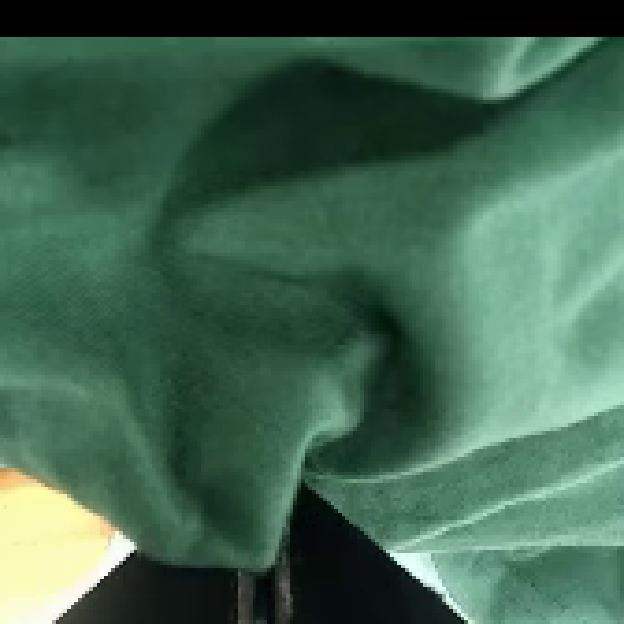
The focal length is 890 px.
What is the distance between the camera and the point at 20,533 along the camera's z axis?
15.1cm

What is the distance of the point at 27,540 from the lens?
0.15 m

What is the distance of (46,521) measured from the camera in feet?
0.50

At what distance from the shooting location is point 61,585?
0.533 feet

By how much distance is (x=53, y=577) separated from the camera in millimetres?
161
